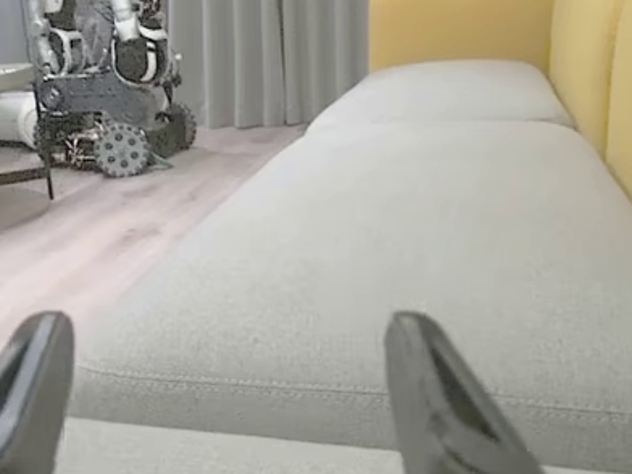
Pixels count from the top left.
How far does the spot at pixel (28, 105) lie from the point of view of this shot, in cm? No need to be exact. 335
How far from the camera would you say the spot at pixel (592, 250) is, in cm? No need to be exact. 82
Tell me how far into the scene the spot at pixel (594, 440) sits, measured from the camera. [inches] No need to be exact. 22
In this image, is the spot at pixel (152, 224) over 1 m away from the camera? yes
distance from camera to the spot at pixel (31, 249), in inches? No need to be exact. 82
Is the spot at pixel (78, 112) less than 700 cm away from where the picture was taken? yes
